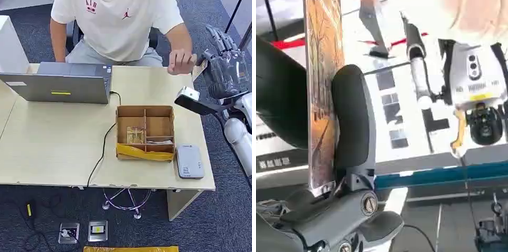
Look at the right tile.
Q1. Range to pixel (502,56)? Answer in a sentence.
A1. Looking through the camera, pixel (502,56) is about 172.6 cm away.

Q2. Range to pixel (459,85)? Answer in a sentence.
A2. Looking through the camera, pixel (459,85) is about 174.8 cm away.

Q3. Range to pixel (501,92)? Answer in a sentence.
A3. Looking through the camera, pixel (501,92) is about 172.9 cm away.

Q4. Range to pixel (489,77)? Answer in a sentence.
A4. Looking through the camera, pixel (489,77) is about 170.2 cm away.

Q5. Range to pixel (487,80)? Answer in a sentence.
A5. Looking through the camera, pixel (487,80) is about 170.4 cm away.

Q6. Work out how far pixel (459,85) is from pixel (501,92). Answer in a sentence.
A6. The real-world distance between pixel (459,85) and pixel (501,92) is approximately 21.4 cm.

